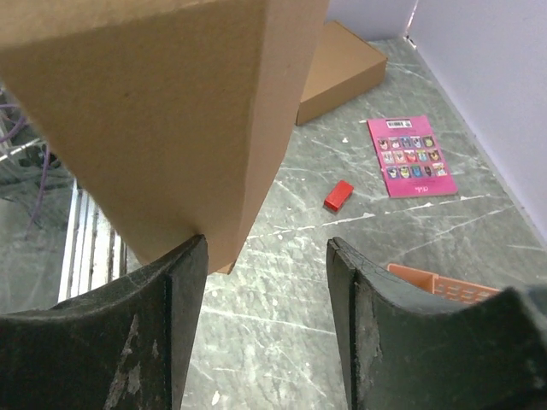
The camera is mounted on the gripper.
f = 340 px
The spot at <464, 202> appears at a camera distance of 627 millimetres.
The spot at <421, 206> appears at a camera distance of 619 millimetres.
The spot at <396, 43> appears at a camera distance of 882 millimetres.
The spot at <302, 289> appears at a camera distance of 529 millimetres.
